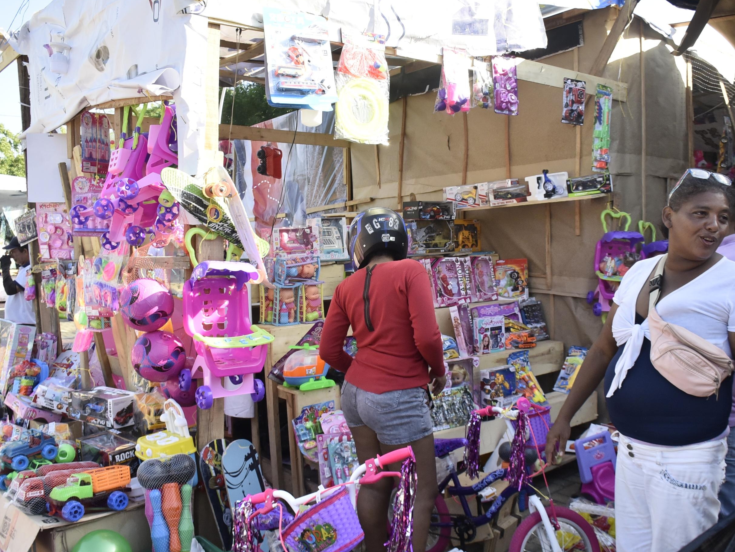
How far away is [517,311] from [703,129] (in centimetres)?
314

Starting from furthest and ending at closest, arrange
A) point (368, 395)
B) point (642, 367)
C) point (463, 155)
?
point (463, 155) > point (368, 395) > point (642, 367)

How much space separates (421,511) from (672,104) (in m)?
4.64

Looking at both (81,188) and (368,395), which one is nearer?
(368,395)

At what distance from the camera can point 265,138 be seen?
6.10 metres

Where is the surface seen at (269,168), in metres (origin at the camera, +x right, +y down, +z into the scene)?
(-1.08, -1.18, 6.81)

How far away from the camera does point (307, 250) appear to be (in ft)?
14.5

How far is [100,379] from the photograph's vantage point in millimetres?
4945

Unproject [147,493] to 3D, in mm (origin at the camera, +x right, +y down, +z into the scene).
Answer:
(-1127, 1116, 3121)

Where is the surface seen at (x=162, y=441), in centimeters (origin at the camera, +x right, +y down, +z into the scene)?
(-111, 90, 330)

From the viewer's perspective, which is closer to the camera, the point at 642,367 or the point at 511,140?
the point at 642,367

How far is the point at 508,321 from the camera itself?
5.27 meters

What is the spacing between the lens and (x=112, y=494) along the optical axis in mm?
3181

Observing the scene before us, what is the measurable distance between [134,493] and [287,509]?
1.59 meters

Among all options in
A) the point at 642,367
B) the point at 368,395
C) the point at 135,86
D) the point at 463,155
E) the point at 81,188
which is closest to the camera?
the point at 642,367

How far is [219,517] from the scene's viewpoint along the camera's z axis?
3248mm

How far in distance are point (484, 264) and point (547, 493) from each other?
210cm

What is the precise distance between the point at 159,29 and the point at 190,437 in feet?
7.54

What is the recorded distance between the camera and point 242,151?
313 inches

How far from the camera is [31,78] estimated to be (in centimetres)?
560

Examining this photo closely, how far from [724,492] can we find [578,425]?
2.81 metres

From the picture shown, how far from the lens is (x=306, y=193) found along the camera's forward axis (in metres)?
8.82

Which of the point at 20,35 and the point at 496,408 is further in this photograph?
the point at 20,35
